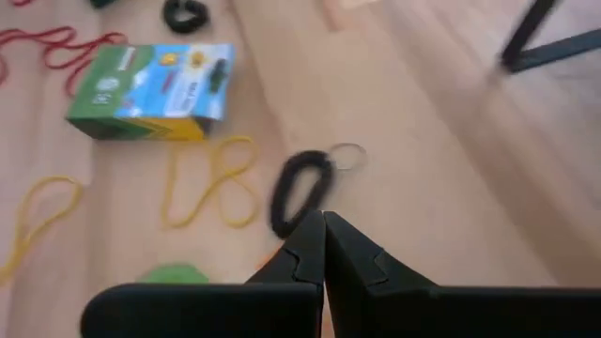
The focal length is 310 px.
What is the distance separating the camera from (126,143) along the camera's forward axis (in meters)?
0.229

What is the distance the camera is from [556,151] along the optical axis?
0.188 metres

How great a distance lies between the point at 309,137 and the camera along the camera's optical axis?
213 millimetres

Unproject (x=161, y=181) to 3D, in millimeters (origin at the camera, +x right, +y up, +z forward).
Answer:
(-93, -8, 209)

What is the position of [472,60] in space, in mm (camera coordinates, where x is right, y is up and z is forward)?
(134, 84, 230)

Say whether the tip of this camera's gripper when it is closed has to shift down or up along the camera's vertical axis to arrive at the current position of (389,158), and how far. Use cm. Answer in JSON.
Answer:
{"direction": "up", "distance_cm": 2.7}

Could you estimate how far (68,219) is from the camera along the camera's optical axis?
0.203m

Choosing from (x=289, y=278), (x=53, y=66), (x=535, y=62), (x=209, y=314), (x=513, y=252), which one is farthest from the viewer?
(x=53, y=66)

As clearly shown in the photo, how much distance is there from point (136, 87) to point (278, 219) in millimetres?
141

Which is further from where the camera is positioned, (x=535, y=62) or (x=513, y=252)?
(x=535, y=62)

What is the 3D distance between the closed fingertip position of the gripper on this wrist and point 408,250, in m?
0.084

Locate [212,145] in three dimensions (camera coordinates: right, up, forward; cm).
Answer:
(-6.1, 1.8, 21.9)

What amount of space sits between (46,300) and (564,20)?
41.6cm

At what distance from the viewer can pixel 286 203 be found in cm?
18.9

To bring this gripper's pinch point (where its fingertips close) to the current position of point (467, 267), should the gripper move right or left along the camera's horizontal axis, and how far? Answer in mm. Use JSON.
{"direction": "right", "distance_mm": 80}

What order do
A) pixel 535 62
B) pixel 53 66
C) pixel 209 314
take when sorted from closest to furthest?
1. pixel 209 314
2. pixel 535 62
3. pixel 53 66

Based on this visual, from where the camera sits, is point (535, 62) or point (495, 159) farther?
point (535, 62)

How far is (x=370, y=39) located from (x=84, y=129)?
233 mm

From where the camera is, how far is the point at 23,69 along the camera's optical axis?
0.285m

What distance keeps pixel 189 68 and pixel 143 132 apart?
0.058m

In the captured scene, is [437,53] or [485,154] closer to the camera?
[485,154]

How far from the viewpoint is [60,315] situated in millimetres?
174

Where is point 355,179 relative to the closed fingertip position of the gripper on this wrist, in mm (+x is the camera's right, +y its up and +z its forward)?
(26, 13, 85)

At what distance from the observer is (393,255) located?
0.555 feet

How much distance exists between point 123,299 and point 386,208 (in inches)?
6.53

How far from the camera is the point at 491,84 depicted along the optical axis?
0.714ft

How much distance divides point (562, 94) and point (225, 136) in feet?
0.775
